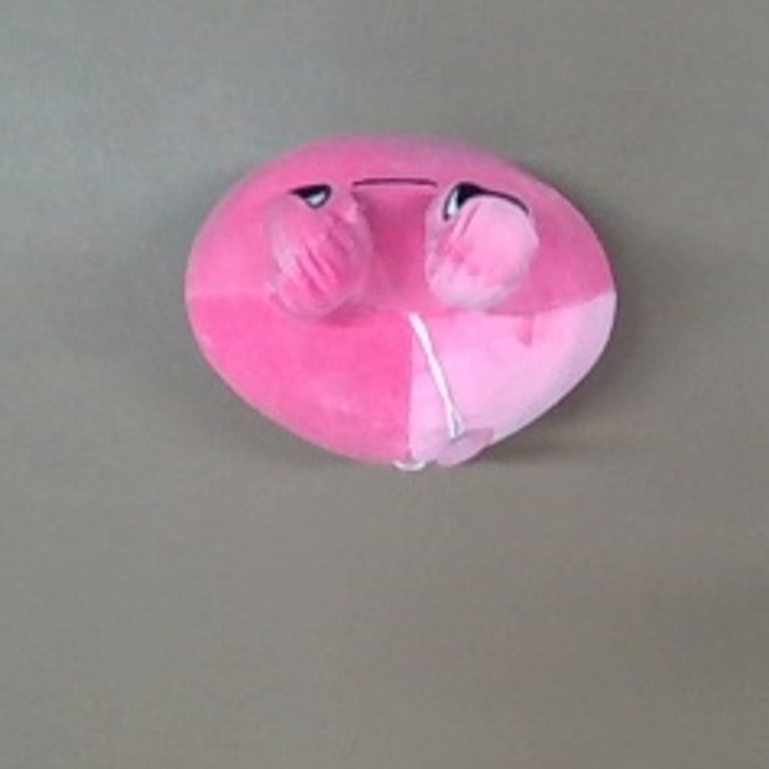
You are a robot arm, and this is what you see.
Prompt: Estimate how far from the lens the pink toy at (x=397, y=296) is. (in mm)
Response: Approximately 501 mm

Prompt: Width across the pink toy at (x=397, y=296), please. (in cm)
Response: Approximately 17.2 cm

